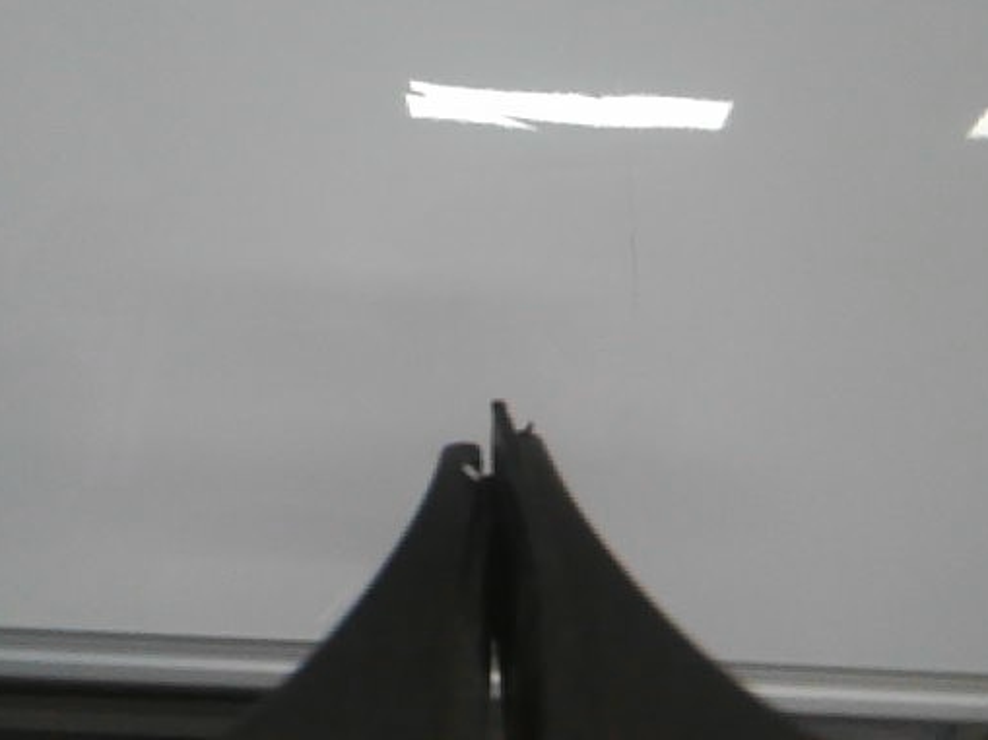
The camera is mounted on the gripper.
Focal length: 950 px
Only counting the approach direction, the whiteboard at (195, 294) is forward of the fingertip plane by 22.5 centimeters.
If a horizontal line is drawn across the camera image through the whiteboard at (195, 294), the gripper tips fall below it.
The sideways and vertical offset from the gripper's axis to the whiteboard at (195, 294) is 10.9 centimeters left and 6.7 centimeters down.
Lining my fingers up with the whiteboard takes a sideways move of 10.9 centimeters left.
